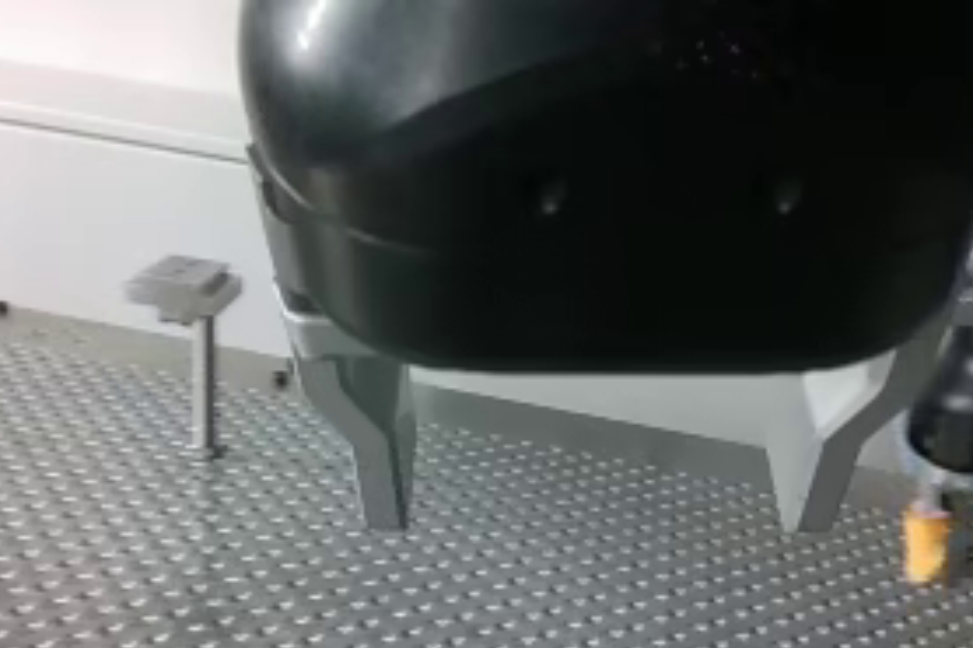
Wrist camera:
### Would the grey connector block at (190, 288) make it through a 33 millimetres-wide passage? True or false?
false

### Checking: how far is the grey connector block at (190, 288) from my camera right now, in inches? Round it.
Looks like 20 inches.

